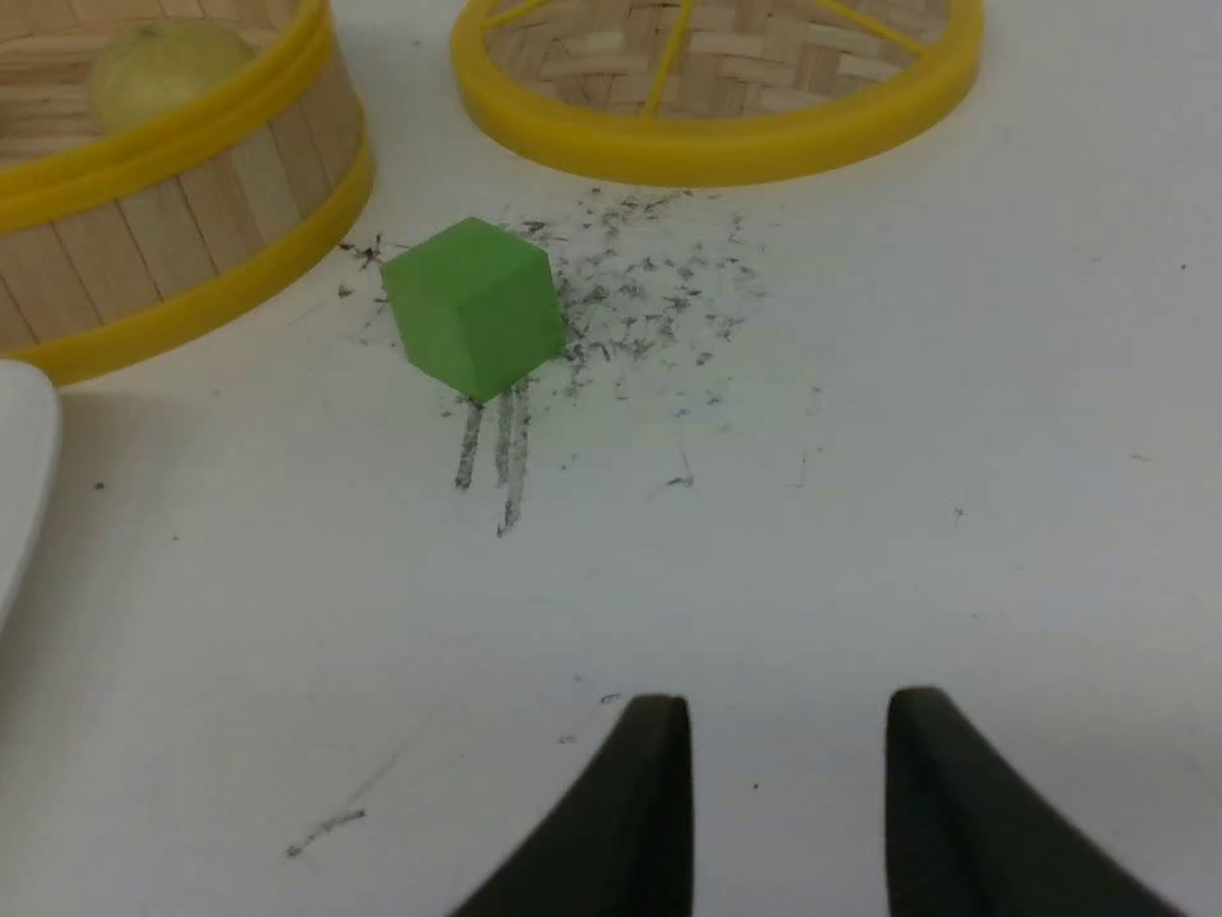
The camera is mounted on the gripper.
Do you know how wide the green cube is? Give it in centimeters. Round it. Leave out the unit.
5
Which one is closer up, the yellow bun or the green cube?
green cube
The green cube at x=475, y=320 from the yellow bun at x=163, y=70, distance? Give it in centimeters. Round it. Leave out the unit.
16
